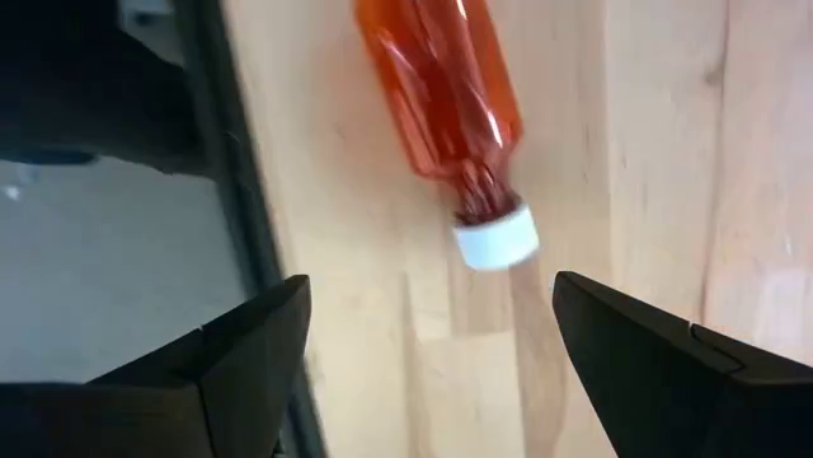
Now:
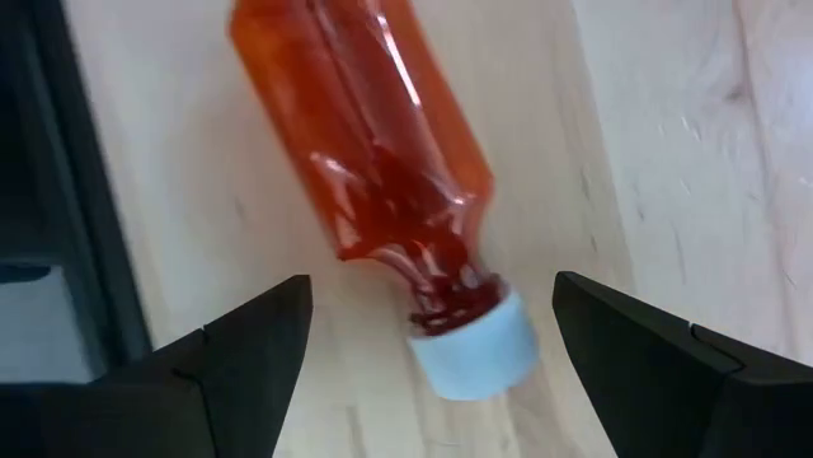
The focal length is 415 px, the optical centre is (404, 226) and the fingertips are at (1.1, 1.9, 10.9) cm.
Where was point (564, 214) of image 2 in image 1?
[569, 155]
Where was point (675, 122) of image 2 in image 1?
[662, 95]
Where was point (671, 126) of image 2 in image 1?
[658, 97]
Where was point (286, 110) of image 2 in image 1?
[387, 54]
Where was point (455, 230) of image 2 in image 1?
[495, 160]
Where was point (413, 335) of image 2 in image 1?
[453, 224]
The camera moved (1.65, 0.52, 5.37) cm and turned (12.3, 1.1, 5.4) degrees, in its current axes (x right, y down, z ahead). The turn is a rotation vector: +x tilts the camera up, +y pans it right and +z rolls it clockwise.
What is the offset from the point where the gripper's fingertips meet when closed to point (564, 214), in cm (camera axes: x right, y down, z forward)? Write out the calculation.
Match in image 1: (569, 155)
Lens distortion: small
Corrected for the turn = (569, 155) rotated by (-12.3, -1.1, -5.4) degrees = (554, 230)
Disparity in y = 230 - 214 = 16 px
Pixels from centre = 230 - 226 = 4 px
Depth = (focal length * move down - pixels from centre * move ahead) / disparity = (415 * 0.52 - 4 * 5.37) / 16 = (215.8 - 21.48) / 16 = 194.32 / 16 = 12.1 cm
Right of the camera = (x - centre x) * depth / focal length = (564 - 404) * 12.1 / 415 = 4.7 cm
Down from the camera = (y - centre y) * depth / focal length = (214 - 226) * 12.1 / 415 = -0.3 cm
Offset = (right, down, depth) - fingertips = (4.7, -0.3, 12.1) - (1.1, 1.9, 10.9) = (3.6, -2.2, 1.2) cm
Between the fingers? no
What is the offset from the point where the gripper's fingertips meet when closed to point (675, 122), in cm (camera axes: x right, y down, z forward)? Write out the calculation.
Match in image 1: (662, 95)
Lens distortion: small
Corrected for the turn = (662, 95) rotated by (-12.3, -1.1, -5.4) degrees = (631, 167)
Disparity in y = 167 - 122 = 45 px
Pixels from centre = 167 - 226 = -59 px
Depth = (focal length * move down - pixels from centre * move ahead) / disparity = (415 * 0.52 - (-59) * 5.37) / 45 = (215.8 - (-316.83)) / 45 = 532.63 / 45 = 11.8 cm
Right of the camera = (x - centre x) * depth / focal length = (675 - 404) * 11.8 / 415 = 7.7 cm
Down from the camera = (y - centre y) * depth / focal length = (122 - 226) * 11.8 / 415 = -3.0 cm
Offset = (right, down, depth) - fingertips = (7.7, -3.0, 11.8) - (1.1, 1.9, 10.9) = (6.6, -4.9, 0.9) cm
Between the fingers? no
